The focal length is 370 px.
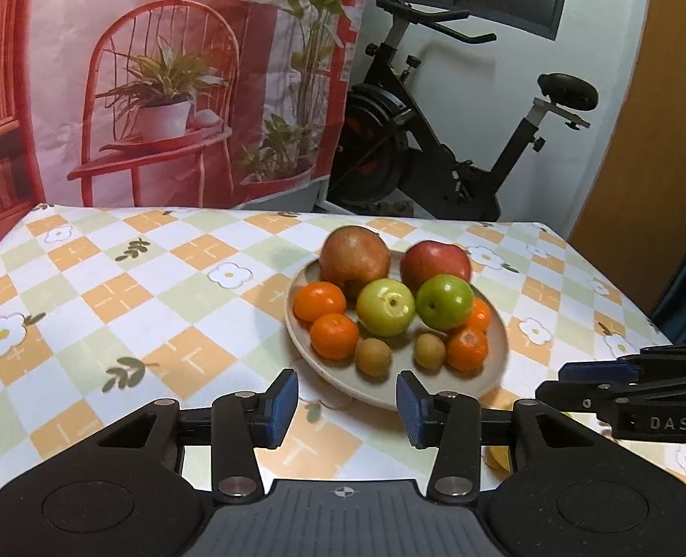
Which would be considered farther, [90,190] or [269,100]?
[269,100]

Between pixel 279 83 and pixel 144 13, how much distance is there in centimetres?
48.7

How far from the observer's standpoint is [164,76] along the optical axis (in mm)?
646

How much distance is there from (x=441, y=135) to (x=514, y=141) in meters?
0.441

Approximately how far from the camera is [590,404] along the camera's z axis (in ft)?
0.510

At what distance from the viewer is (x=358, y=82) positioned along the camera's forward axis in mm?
1281

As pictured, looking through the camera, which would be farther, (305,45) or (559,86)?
(305,45)

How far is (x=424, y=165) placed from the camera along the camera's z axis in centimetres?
127.6

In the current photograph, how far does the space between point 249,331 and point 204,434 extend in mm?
209

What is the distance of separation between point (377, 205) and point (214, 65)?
939mm

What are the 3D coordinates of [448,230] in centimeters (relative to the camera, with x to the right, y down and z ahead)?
(15.3, -7.1, 51.7)

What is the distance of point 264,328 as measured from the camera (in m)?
0.297

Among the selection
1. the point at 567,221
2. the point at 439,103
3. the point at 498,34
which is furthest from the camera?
the point at 439,103

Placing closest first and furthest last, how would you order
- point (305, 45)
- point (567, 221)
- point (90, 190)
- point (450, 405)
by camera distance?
point (450, 405)
point (90, 190)
point (305, 45)
point (567, 221)

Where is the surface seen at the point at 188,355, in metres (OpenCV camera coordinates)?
(-0.118, 0.058, 0.259)

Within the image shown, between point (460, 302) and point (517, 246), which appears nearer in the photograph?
point (460, 302)

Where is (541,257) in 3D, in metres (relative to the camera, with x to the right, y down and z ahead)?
(0.303, -0.035, 0.504)

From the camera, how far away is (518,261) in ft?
1.558

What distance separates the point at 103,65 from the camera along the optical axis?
51.1cm

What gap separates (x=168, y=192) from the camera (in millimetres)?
818

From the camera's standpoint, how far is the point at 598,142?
3.538 ft

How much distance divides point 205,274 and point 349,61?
109.3 centimetres

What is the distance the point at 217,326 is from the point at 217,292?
43 millimetres
